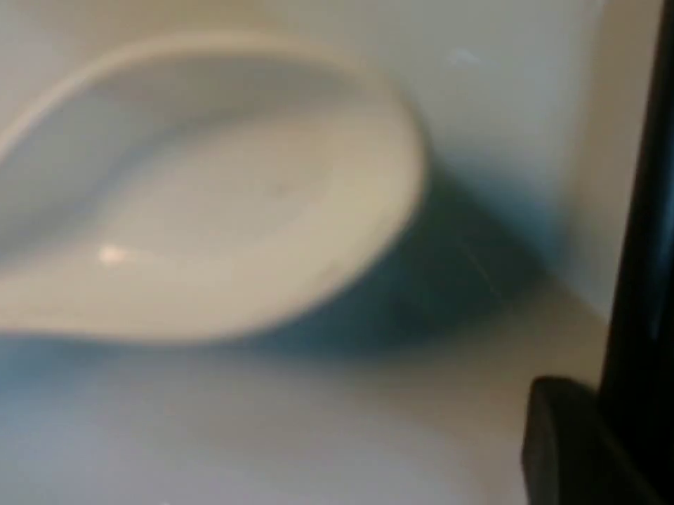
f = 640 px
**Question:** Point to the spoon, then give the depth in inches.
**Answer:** (x=201, y=211), 4.3 inches

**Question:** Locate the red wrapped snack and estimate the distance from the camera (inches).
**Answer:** I don't see a red wrapped snack.

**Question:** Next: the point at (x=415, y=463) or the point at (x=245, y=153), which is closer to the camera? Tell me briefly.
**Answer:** Should be the point at (x=245, y=153).

